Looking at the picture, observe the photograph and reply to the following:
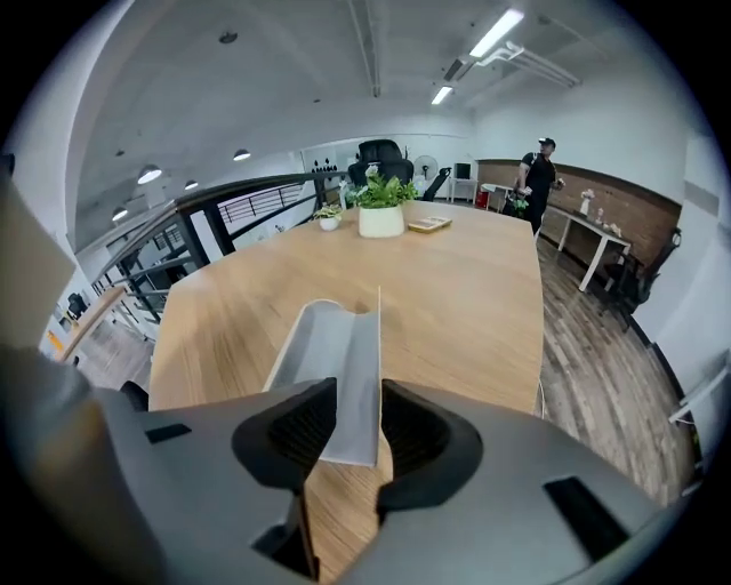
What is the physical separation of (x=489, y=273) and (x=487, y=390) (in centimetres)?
22.1

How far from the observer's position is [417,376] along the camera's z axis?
0.148m

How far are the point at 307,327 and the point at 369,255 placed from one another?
0.706ft

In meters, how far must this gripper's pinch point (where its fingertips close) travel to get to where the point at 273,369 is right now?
0.109

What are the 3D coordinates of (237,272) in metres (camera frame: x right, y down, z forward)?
(-0.315, -0.059, 0.379)

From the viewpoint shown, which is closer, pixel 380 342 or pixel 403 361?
pixel 403 361

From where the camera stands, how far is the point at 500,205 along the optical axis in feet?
10.633

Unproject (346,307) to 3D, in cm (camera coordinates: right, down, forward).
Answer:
(-2.1, 1.6, 23.5)

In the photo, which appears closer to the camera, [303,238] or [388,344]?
[388,344]

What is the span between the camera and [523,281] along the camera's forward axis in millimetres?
237

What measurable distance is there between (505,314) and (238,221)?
26.089 feet

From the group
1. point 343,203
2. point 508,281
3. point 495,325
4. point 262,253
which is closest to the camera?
point 495,325

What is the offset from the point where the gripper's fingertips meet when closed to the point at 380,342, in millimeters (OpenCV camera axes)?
(27, -3, 78)

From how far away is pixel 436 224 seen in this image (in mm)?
457

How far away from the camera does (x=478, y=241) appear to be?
0.384 metres

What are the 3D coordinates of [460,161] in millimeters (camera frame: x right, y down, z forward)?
(2833, -3866, 3840)

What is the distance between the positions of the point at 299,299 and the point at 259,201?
720.3 cm

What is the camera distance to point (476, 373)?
0.459ft

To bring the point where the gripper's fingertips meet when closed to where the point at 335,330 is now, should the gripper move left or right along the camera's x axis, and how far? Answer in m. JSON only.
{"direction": "left", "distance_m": 0.025}

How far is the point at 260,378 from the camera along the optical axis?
0.159 meters

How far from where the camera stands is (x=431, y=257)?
1.071 ft

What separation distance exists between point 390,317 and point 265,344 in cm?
16.0

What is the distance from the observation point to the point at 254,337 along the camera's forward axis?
20.6 cm

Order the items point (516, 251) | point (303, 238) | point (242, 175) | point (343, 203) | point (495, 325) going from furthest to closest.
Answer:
point (242, 175) → point (343, 203) → point (303, 238) → point (516, 251) → point (495, 325)

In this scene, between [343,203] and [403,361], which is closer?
[403,361]

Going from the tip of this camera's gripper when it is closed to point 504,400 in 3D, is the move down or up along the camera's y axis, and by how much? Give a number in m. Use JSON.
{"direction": "down", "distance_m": 0.039}

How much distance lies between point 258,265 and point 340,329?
0.320 meters
